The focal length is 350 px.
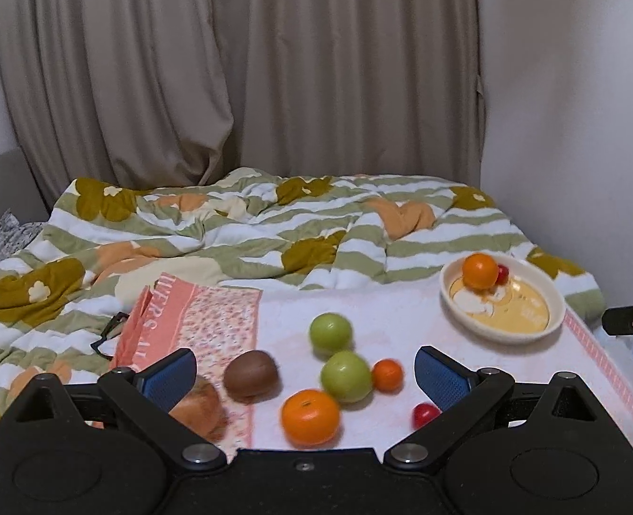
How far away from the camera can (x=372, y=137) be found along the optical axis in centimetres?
153.9

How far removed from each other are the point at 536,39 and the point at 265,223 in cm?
118.1

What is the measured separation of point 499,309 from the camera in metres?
0.47

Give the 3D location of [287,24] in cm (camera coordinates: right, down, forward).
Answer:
(-11.4, -96.9, 123.9)

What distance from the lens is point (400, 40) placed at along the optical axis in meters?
1.28

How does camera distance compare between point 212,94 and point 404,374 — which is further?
point 212,94

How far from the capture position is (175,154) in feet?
4.58

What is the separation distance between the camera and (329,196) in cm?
129.0

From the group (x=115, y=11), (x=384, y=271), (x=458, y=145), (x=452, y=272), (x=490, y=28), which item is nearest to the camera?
(x=452, y=272)

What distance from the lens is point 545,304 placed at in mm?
463

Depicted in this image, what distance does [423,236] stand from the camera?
1.05 m

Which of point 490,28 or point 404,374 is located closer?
point 404,374

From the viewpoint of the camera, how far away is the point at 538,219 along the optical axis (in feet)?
3.70

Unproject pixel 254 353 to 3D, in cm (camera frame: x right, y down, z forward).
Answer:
(-6.9, 10.6, 37.9)

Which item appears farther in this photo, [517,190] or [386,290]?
[517,190]

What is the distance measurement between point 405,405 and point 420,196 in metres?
1.04

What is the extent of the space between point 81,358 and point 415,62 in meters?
1.63

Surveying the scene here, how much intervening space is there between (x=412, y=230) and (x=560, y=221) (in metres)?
0.55

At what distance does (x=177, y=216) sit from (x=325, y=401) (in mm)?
963

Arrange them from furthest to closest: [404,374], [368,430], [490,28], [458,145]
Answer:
[458,145], [490,28], [404,374], [368,430]

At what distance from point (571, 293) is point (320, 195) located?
3.065 ft

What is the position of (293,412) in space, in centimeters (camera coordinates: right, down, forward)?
(-2.1, 14.5, 30.8)

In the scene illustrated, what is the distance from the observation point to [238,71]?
4.277 feet
